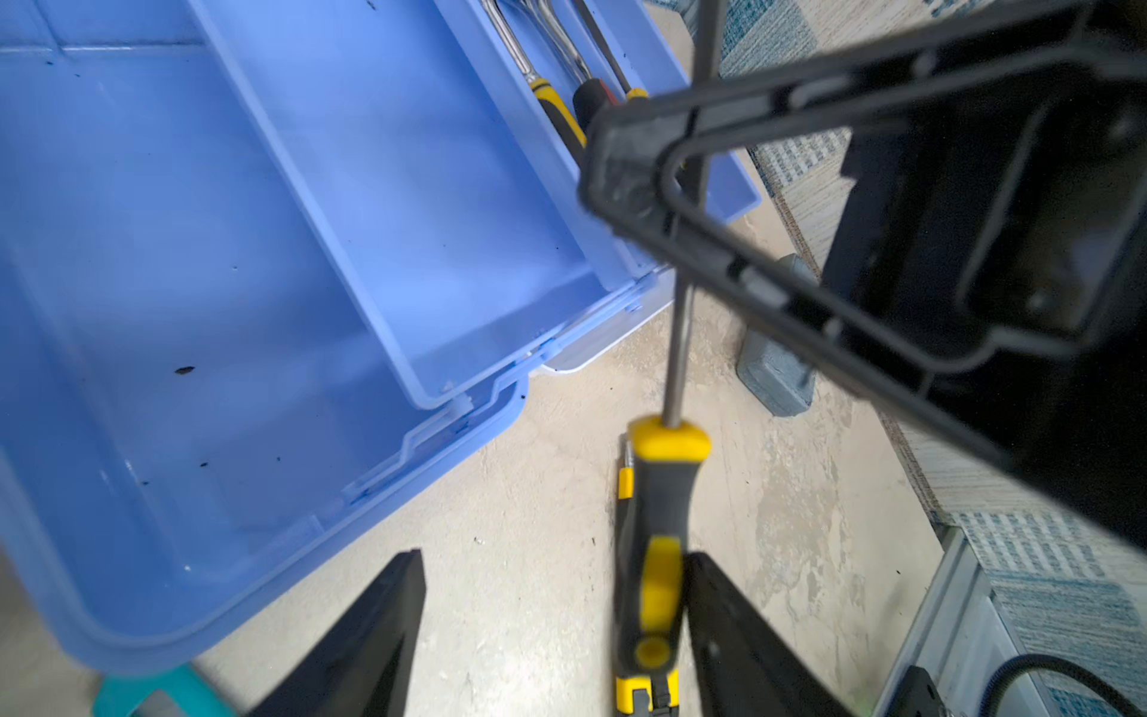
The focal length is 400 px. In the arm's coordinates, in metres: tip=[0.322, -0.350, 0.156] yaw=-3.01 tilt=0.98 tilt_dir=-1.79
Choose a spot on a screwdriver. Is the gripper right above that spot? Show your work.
Screwdriver: pixel (658, 497)
Where the gripper would land: (422, 559)
Error right in the picture ≈ 0.013 m
Error up in the picture ≈ 0.015 m
Picture right, in the arm's axes = (cos(yaw), sin(yaw)) = (cos(-3.01), sin(-3.01)) = (-0.991, -0.131)
Picture up, in the arm's axes = (-sin(yaw), cos(yaw)) = (0.131, -0.991)
Move = error right · picture right + error up · picture up = 0.013 · (-0.991, -0.131) + 0.015 · (0.131, -0.991) = (-0.011, -0.017) m
Target = tip + move = (0.322, -0.350) + (-0.011, -0.017) = (0.311, -0.367) m
Length of the move = √((-0.011)² + (-0.017)²) = 0.02025 m
Lined up (within 0.02 m)? 0.02025 ≥ 0.02, so no
